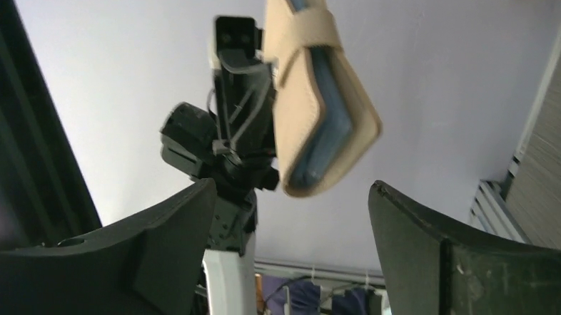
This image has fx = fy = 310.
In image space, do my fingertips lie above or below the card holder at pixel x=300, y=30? below
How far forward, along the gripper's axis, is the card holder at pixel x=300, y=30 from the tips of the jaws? 4.2 cm
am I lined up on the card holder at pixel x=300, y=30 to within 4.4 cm no
